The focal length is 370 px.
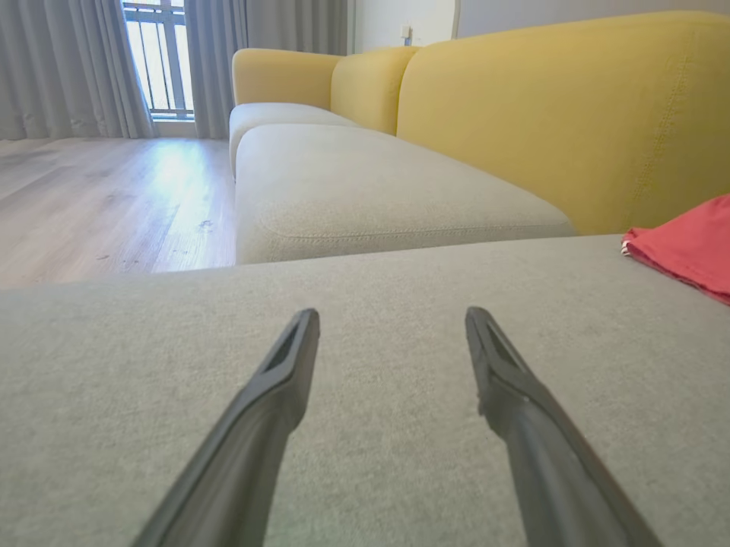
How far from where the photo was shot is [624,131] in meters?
0.581

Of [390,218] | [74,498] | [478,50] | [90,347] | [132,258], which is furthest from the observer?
[132,258]

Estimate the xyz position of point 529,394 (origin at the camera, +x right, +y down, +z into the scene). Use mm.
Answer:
(34, 25, 72)

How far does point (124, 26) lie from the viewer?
9.315ft

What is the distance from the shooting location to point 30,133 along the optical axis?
2.914 metres

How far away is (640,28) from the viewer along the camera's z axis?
1.873 feet

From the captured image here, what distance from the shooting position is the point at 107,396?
0.164 meters

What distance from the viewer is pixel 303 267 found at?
303 mm

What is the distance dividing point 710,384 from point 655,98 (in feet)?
1.823

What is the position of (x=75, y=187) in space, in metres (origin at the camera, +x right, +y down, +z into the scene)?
(-1.345, -0.401, 1.790)

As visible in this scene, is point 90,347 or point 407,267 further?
point 407,267

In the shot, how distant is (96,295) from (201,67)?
343.8 cm

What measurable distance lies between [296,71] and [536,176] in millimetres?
2120

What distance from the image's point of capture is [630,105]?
570 mm

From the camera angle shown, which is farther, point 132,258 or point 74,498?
point 132,258

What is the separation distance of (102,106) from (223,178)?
1.747 meters

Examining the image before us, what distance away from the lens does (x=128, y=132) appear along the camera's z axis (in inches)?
122.16

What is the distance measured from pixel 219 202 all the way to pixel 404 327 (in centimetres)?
166.9

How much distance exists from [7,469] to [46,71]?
3794 millimetres

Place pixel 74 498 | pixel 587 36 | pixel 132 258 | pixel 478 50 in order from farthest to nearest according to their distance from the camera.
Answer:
pixel 132 258
pixel 478 50
pixel 587 36
pixel 74 498

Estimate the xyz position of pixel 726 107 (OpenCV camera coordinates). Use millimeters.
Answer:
(569, -264, 534)

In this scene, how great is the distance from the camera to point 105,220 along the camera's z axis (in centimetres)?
142.7
